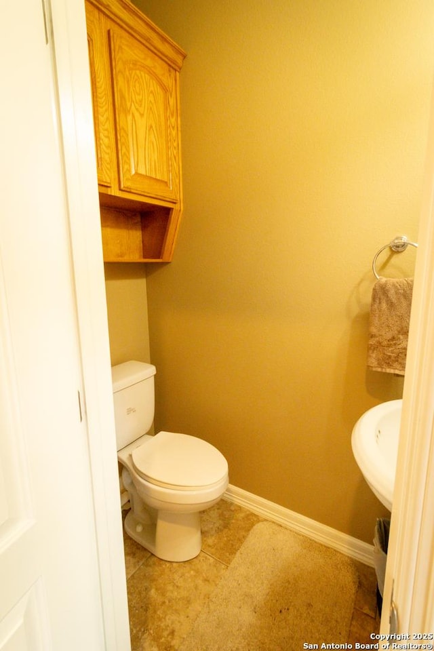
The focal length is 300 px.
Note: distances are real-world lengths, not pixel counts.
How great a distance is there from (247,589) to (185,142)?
7.01ft

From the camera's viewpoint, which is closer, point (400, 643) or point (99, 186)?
point (400, 643)

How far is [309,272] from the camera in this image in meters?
1.37

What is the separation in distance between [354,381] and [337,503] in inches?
24.8

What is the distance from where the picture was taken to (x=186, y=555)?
145cm

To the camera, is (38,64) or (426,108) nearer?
(38,64)

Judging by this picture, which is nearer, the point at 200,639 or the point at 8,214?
the point at 8,214

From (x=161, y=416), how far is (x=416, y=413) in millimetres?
1840

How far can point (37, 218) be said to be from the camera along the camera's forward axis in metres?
0.55

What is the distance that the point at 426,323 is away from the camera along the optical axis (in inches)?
13.3

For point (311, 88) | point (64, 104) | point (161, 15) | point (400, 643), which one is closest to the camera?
point (400, 643)

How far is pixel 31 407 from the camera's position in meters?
0.55

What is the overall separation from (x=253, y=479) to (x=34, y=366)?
1.50 m

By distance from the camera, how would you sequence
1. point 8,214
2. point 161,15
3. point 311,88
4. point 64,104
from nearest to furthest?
point 8,214, point 64,104, point 311,88, point 161,15

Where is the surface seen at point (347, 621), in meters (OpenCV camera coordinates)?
(0.51, 1.16, 1.18)

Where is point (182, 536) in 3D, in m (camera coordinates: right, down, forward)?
(-0.17, 1.00, 1.43)

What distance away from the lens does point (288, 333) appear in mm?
1466

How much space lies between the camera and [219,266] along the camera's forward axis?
162 centimetres

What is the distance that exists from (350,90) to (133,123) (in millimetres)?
893

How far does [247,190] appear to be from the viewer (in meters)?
1.46

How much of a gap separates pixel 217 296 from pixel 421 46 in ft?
4.01

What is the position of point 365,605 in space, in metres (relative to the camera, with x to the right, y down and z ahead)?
(0.61, 1.15, 1.24)

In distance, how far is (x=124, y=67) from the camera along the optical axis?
4.14 ft
